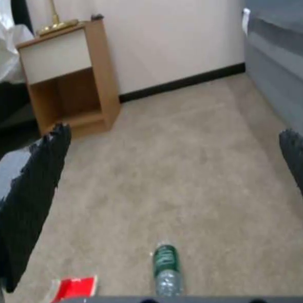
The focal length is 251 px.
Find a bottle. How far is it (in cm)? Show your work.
Pixel: (167, 269)
Opposite edges: (153, 272), (179, 268)
Apparent size = sqrt((179 - 153)^2 + (272 - 268)^2) = 26 px
True size ≈ 5.3 cm
Depth = focal length * true size / apparent size = 251 * 5.3 / 26 = 51.2 cm
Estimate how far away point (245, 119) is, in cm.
106.5
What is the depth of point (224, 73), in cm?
158.9
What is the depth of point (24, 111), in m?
1.769
